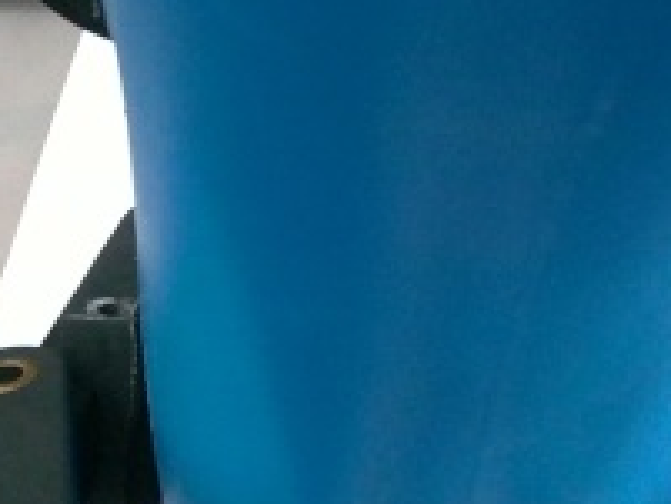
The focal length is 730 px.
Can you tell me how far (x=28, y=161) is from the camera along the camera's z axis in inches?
54.52

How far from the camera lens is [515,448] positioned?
0.196ft

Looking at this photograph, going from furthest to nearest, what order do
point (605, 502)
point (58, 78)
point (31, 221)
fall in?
point (58, 78)
point (31, 221)
point (605, 502)

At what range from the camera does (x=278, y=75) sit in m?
0.04

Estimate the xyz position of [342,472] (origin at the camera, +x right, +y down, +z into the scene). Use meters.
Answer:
(0.000, 0.018, 0.061)

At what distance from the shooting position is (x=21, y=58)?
5.514 feet

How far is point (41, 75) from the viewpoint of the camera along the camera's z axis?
162.3 centimetres

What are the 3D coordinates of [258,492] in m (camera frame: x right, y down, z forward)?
(-0.007, 0.021, 0.065)

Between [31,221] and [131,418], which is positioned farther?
[31,221]

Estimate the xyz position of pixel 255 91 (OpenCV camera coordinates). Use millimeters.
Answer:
(-5, -10, 44)

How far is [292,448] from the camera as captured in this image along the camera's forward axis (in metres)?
0.06

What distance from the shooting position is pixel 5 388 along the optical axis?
70mm

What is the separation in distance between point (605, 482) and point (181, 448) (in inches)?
1.49

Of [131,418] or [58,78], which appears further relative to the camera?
[58,78]

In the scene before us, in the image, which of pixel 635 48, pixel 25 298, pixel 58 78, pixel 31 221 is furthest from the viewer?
pixel 58 78

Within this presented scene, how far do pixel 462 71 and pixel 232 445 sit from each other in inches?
1.53

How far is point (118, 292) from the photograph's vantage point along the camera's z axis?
9.3 centimetres

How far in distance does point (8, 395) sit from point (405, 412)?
0.04 metres

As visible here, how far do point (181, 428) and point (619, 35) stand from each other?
49mm

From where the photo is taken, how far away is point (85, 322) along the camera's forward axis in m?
0.08

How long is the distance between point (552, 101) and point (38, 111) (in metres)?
1.64

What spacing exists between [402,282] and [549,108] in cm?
1.5

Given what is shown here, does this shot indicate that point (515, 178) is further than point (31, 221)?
No
